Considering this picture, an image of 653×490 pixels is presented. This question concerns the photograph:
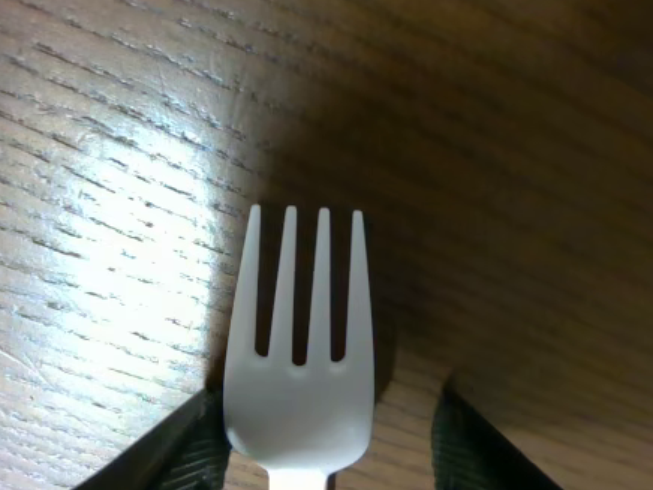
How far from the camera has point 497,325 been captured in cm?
8.6

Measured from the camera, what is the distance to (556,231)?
7.7 centimetres

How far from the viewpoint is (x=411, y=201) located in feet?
0.246

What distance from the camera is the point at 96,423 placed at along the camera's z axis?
3.88 inches

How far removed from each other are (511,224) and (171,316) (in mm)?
59

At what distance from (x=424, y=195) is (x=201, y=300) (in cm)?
4.1

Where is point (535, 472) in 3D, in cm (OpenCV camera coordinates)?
(2.7, 3.0, 6.3)

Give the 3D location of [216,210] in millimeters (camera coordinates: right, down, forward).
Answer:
(-17, -5, 76)

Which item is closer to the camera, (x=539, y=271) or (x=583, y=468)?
(x=539, y=271)

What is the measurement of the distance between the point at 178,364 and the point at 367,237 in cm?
4.4

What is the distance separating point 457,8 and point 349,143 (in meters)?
0.022

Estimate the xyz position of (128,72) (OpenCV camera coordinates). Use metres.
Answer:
(-0.027, -0.024, 0.066)

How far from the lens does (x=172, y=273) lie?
0.267ft

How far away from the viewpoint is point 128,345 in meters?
0.089

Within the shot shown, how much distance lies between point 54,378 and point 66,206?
0.125ft

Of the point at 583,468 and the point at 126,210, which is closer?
the point at 126,210

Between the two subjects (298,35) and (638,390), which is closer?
(298,35)

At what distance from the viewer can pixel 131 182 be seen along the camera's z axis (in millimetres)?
74

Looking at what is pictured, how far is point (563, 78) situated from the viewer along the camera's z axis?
0.217 feet

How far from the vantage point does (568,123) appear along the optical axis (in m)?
0.069
